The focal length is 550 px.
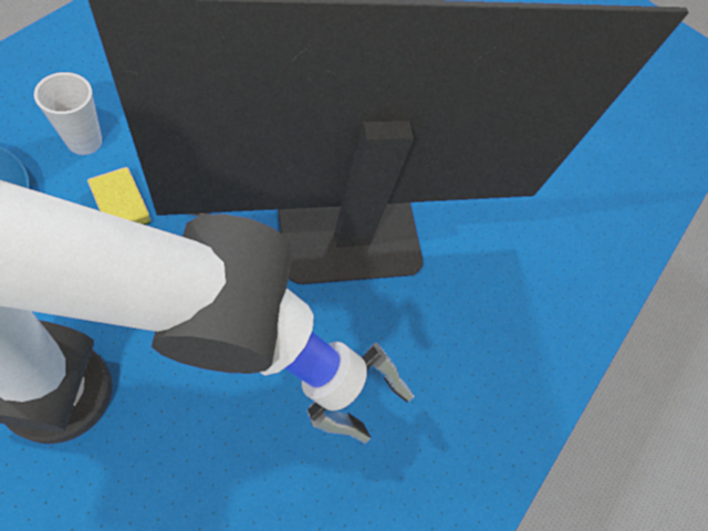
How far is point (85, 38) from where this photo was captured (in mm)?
971

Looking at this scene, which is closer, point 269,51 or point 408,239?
point 269,51

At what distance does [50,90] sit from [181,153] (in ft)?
1.059

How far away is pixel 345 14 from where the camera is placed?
49.4cm

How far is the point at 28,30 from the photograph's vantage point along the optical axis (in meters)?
0.958

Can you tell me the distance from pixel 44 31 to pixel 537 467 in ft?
3.508

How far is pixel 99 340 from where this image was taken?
75.7cm

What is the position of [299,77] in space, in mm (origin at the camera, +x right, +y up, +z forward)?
(-55, 188, 556)

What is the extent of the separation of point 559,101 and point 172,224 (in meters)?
0.571

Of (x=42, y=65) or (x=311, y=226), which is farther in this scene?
(x=42, y=65)

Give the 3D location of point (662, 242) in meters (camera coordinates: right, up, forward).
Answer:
(0.547, 0.040, 0.983)

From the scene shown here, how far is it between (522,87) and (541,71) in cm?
2.7

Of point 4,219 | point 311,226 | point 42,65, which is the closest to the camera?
point 4,219

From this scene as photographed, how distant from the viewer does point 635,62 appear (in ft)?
2.012

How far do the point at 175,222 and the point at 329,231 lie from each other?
236 millimetres

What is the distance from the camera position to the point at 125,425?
28.23 inches

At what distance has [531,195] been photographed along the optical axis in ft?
2.827

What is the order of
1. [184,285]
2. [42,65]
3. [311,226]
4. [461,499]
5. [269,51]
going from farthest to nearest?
1. [42,65]
2. [311,226]
3. [461,499]
4. [269,51]
5. [184,285]

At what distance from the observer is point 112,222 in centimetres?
37.4

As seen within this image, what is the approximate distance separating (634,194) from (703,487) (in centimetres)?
126.1

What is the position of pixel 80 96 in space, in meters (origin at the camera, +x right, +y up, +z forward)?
(-0.412, 0.254, 0.834)

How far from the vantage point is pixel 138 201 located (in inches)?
32.39

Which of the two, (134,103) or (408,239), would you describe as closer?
(134,103)
